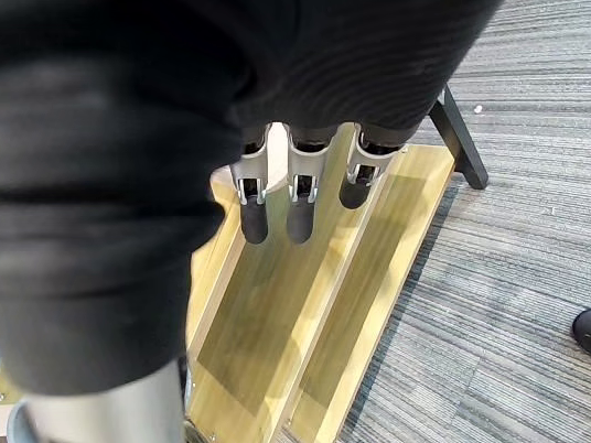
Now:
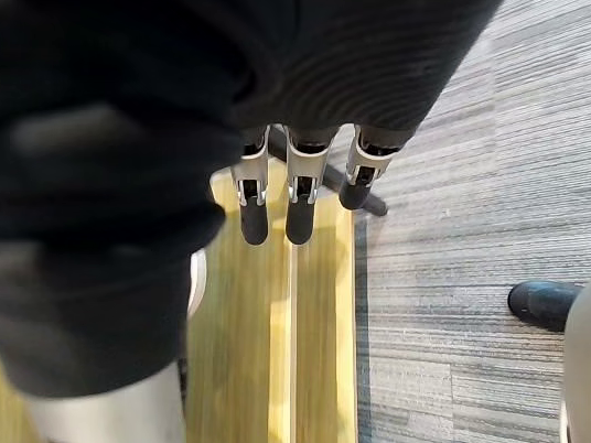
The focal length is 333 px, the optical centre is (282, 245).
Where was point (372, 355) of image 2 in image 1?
[403, 321]
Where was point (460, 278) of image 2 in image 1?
[533, 281]
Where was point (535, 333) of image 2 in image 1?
[586, 362]
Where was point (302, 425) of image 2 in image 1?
[313, 351]
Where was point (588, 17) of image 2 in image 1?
out of view
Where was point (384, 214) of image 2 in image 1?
[481, 188]
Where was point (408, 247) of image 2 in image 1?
[491, 231]
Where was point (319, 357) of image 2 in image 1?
[353, 300]
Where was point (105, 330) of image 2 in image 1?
on the gripper
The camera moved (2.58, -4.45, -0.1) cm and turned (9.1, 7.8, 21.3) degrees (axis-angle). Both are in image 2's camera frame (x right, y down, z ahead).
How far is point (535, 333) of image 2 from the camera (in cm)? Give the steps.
Same point in image 1: (586, 362)
Lens distortion: too large to triangulate
Estimated depth: about 46.0 cm
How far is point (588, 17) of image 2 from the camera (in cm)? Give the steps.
Same point in image 1: out of view, so can't triangulate
Estimated depth: about 46.6 cm
